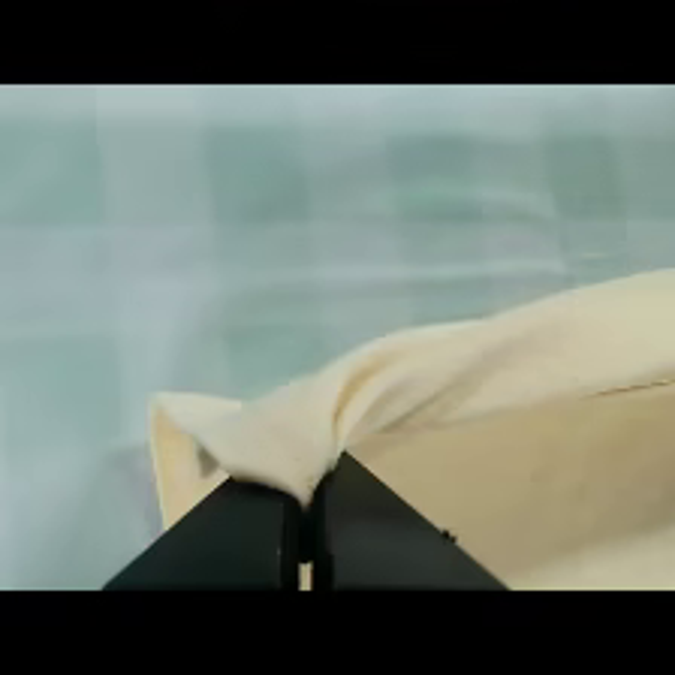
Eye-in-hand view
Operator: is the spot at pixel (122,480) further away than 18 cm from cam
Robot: yep
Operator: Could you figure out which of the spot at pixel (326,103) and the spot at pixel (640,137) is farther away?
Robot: spot at pixel (640,137)
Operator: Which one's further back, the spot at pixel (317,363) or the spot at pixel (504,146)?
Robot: spot at pixel (504,146)
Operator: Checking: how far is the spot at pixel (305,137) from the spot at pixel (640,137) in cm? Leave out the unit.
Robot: 17.3
